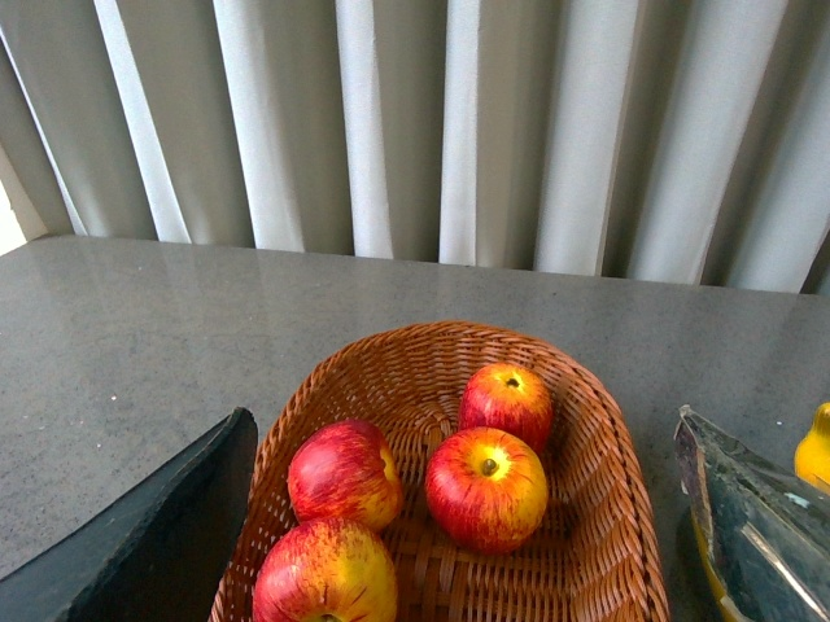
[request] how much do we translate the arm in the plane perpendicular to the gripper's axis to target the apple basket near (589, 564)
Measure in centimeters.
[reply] 9.6 cm right and 21.1 cm down.
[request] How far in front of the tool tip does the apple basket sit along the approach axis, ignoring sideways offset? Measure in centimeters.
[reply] 11.4 cm from the fingertips.
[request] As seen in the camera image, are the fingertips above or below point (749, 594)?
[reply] The fingertips appear above point (749, 594) in the camera image.
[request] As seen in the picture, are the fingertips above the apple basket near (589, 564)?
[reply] Yes.
